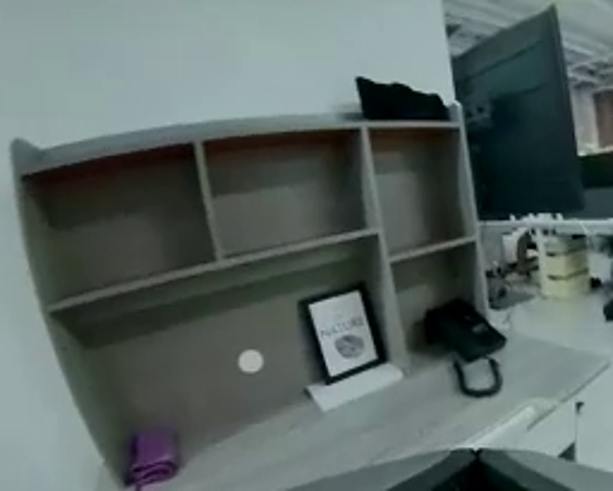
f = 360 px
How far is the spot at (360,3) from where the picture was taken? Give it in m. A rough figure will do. 0.83 m
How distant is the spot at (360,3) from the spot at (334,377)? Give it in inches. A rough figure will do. 35 in
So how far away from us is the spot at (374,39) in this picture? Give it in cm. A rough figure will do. 84 cm
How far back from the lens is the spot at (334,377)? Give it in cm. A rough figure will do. 82 cm
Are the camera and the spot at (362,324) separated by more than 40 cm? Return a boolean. true
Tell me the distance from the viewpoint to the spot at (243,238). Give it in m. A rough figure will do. 0.79 m
